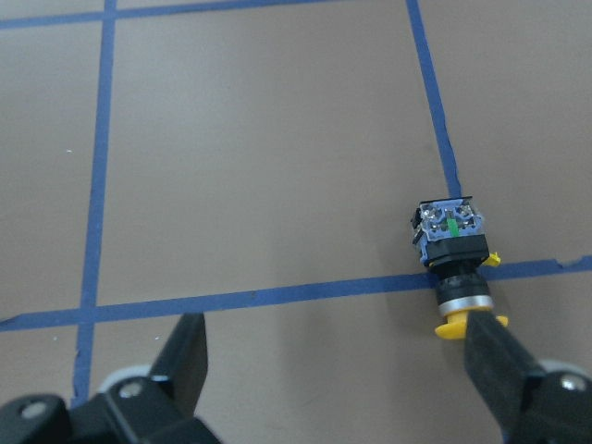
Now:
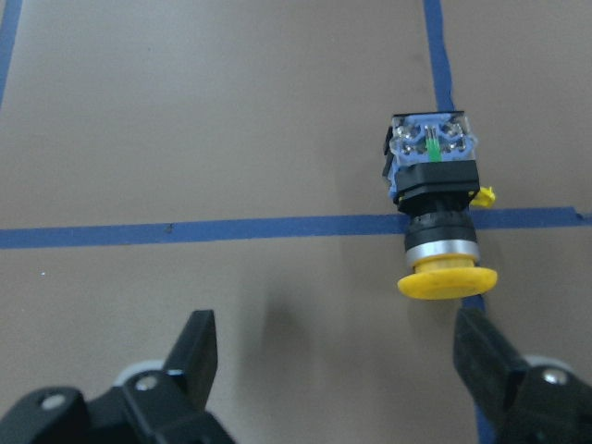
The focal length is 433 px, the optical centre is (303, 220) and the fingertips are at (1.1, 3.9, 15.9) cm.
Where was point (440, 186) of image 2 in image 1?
[461, 255]
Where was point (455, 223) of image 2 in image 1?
[475, 283]
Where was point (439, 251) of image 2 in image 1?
[465, 305]
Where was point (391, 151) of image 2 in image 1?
[422, 229]
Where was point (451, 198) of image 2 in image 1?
[469, 263]
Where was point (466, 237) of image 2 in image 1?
[483, 293]
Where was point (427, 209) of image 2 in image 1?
[453, 272]
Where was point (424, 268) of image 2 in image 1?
[454, 318]
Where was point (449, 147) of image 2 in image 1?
[463, 224]
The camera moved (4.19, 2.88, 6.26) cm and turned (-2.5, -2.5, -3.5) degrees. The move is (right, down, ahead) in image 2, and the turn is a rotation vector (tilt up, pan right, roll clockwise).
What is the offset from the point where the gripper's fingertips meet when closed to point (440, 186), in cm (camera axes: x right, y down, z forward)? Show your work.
Same point in image 1: (461, 255)
Lens distortion: small
Corrected for the turn = (461, 255) rotated by (2.5, 2.5, 3.5) degrees = (480, 247)
Parallax in y = 247 - 186 = 61 px
Pixels from centre = 247 - 220 = 27 px
Depth = (focal length * move down - pixels from centre * move ahead) / parallax = (433 * 2.88 - 27 * 6.26) / 61 = (1247.04 - 169.02) / 61 = 1078.02 / 61 = 17.7 cm
Right of the camera = (x - centre x) * depth / focal length = (440 - 303) * 17.7 / 433 = 5.6 cm
Down from the camera = (y - centre y) * depth / focal length = (186 - 220) * 17.7 / 433 = -1.4 cm
From the fingertips = (right, down, depth) - fingertips = (5.6, -1.4, 17.7) - (1.1, 3.9, 15.9) = (4.5, -5.3, 1.8) cm
Would the fingertips close on that exact spot? no
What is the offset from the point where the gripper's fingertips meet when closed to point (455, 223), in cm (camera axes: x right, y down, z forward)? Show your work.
Same point in image 1: (475, 283)
Lens distortion: small
Corrected for the turn = (475, 283) rotated by (2.5, 2.5, 3.5) degrees = (492, 276)
Parallax in y = 276 - 223 = 53 px
Pixels from centre = 276 - 220 = 56 px
Depth = (focal length * move down - pixels from centre * move ahead) / parallax = (433 * 2.88 - 56 * 6.26) / 53 = (1247.04 - 350.56) / 53 = 896.48 / 53 = 16.9 cm
Right of the camera = (x - centre x) * depth / focal length = (455 - 303) * 16.9 / 433 = 5.9 cm
Down from the camera = (y - centre y) * depth / focal length = (223 - 220) * 16.9 / 433 = 0.1 cm
From the fingertips = (right, down, depth) - fingertips = (5.9, 0.1, 16.9) - (1.1, 3.9, 15.9) = (4.8, -3.8, 1.0) cm
Would the fingertips close on that exact spot? no
